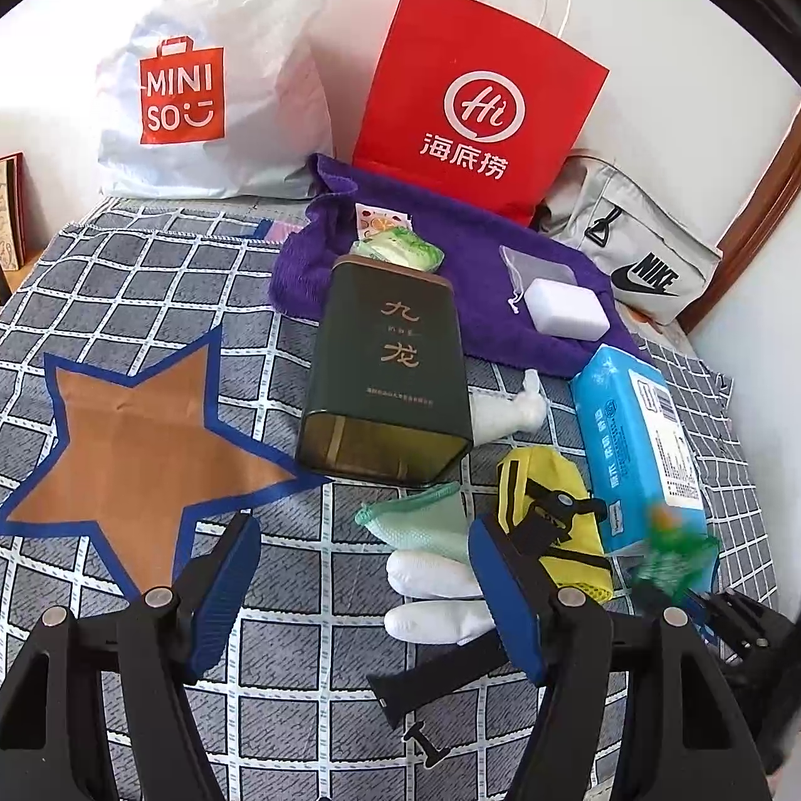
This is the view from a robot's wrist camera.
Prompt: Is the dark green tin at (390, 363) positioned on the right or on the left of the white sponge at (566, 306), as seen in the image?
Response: left

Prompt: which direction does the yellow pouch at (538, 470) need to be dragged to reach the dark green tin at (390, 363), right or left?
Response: left

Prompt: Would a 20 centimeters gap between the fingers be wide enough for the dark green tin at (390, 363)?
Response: yes

